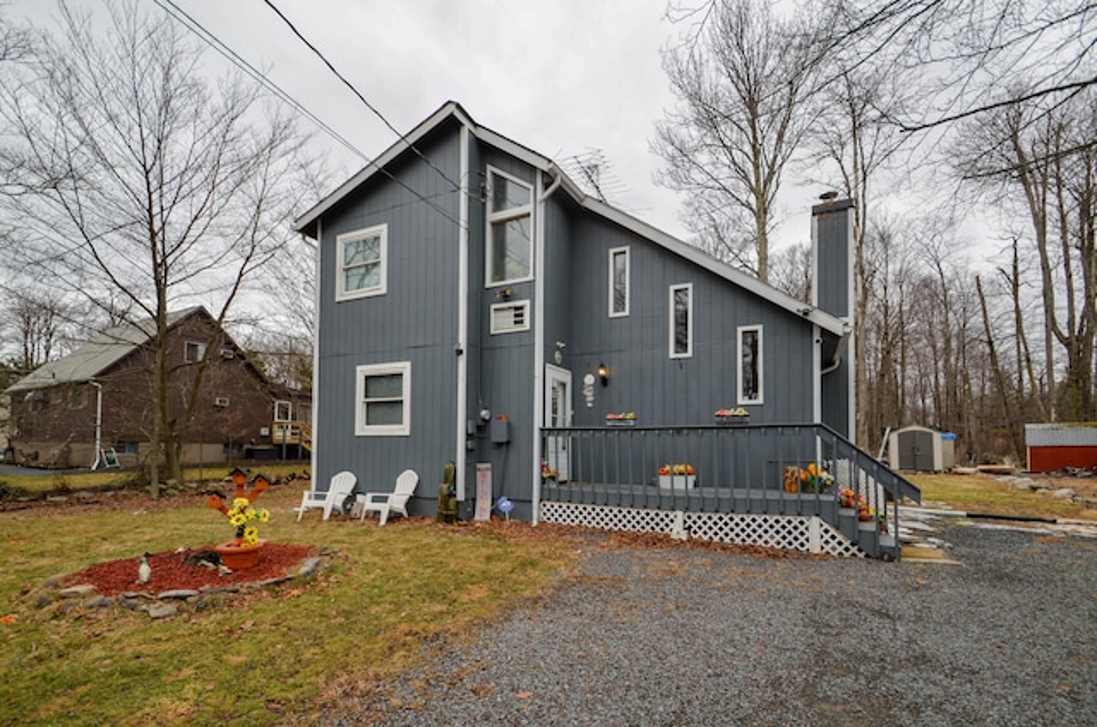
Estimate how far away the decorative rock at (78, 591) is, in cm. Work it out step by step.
Edges: (57, 592), (95, 589)
Actual span ~ 32.1 cm
Span in the image = sqrt((95 - 57)**2 + (592 - 589)**2) = 38 px
Focal length ~ 540 px
Distance from the camera = focal length * actual span / span in the image = 540 * 32.1 / 38 = 456.2 cm
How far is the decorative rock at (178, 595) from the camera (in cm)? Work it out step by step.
Edges: (157, 594), (199, 593)
Actual span ~ 35.2 cm
Span in the image = sqrt((199 - 157)**2 + (594 - 593)**2) = 42 px
Distance from the camera = focal length * actual span / span in the image = 540 * 35.2 / 42 = 452.6 cm
